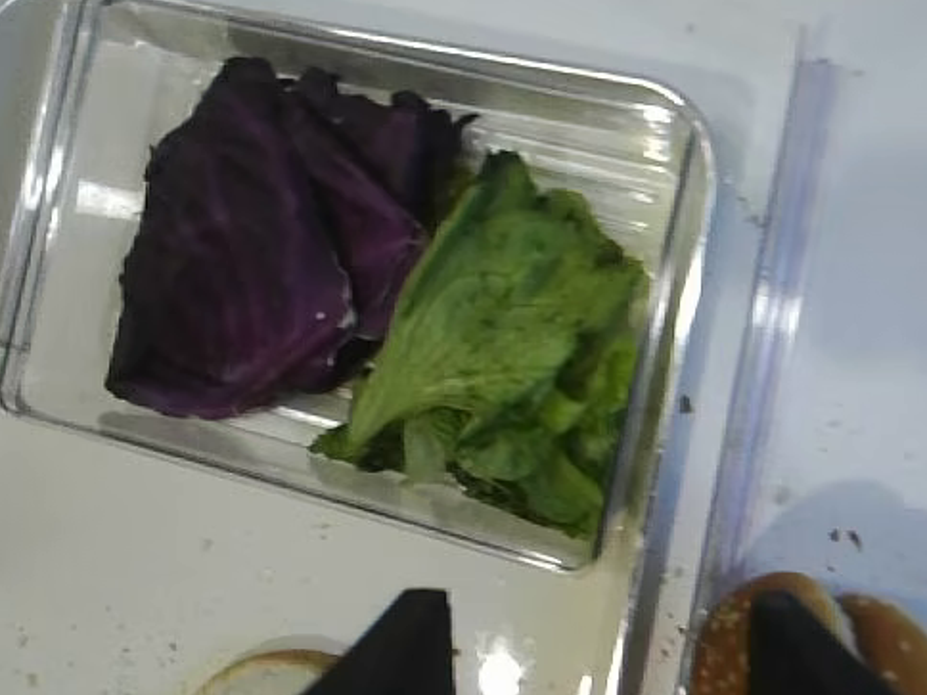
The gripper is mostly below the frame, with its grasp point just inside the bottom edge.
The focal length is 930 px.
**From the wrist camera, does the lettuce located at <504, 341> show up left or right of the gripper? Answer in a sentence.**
To center on the lettuce located at <504, 341>, the arm must translate left.

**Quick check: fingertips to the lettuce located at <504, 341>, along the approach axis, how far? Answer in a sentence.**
The along-axis distance from the fingertips to the lettuce located at <504, 341> works out to 0.166 meters.

